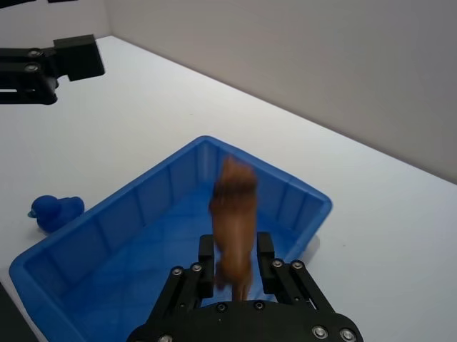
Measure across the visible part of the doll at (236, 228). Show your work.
Real span: about 2.5 cm
Opposite edges: (213, 228), (255, 228)
Span in pixels = 255 - 213 = 42 px
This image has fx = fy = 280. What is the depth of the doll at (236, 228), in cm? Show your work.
Distance = focal length * real span / span in pixels = 280 * 2.5 / 42 = 16.7 cm
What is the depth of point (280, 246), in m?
0.327
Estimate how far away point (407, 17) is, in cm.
37.0
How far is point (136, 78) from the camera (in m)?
0.629
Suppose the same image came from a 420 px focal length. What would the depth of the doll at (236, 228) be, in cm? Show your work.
Distance = focal length * real span / span in pixels = 420 * 2.5 / 42 = 25.0 cm
